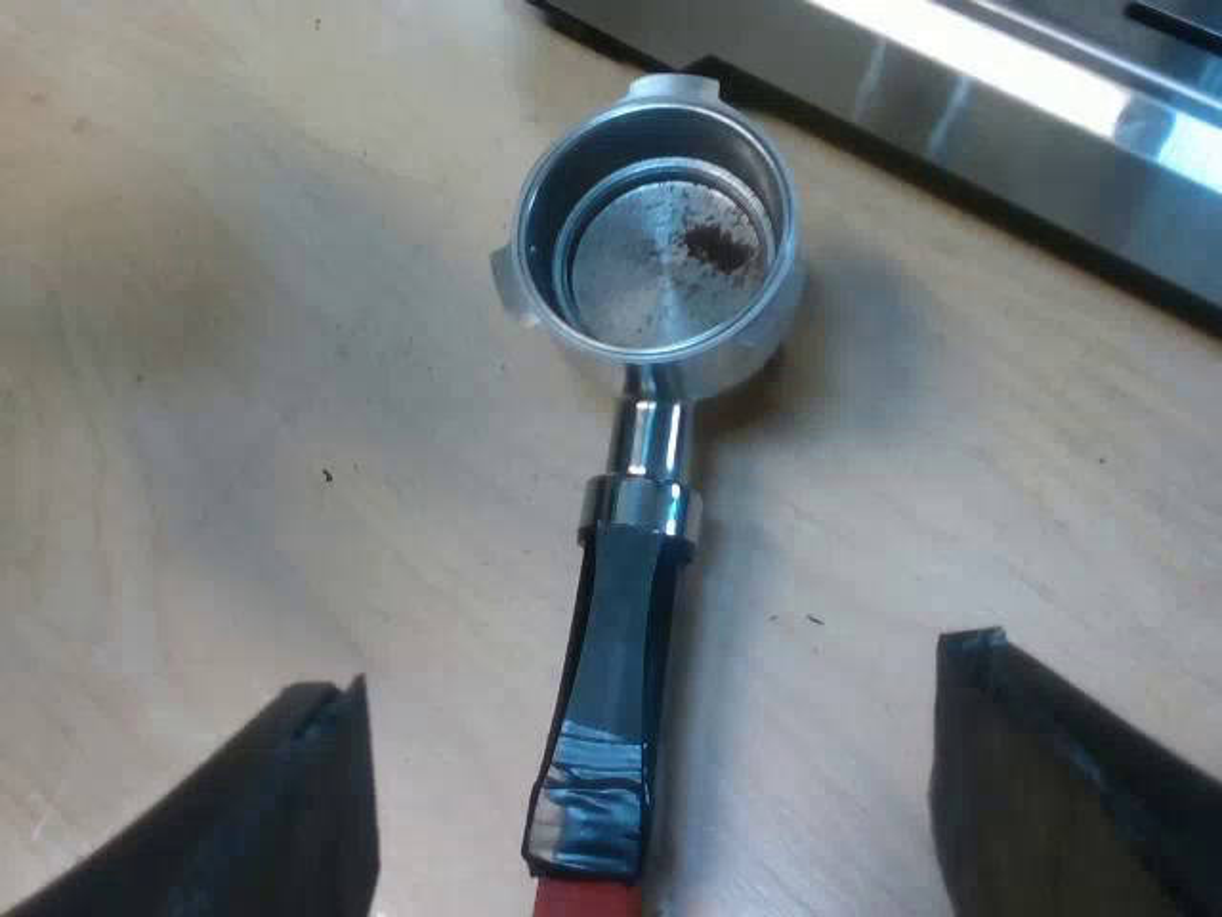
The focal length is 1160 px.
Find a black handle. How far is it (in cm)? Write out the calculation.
Pixel: (592, 797)
Edges: (579, 877), (637, 530)
Apparent size = √((637 - 579)² + (877 - 530)²) = 352 px
Real size ≈ 6.9 cm
Distance = focal length · real size / apparent size = 1160 · 6.9 / 352 = 22.7 cm
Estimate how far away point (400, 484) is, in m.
0.297
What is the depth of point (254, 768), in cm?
9.1
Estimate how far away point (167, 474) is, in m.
0.309
